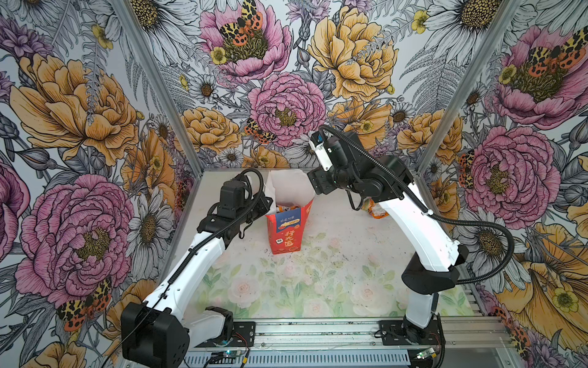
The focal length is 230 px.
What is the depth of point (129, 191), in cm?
77.2
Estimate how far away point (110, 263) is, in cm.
69.3
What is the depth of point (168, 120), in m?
0.994
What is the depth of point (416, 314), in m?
0.619
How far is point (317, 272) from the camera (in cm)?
89.1
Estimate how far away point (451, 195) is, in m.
1.043
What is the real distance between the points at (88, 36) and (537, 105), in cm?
125.1
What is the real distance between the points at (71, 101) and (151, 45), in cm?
38.3
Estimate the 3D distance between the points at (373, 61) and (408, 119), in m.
0.324
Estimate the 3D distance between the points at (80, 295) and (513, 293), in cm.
125.4
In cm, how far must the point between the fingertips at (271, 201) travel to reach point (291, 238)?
16.4
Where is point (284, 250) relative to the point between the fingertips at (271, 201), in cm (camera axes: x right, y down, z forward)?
3.5, 19.6, 9.8
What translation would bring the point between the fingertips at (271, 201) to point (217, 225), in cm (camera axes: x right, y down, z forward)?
-9.8, 4.7, -24.5
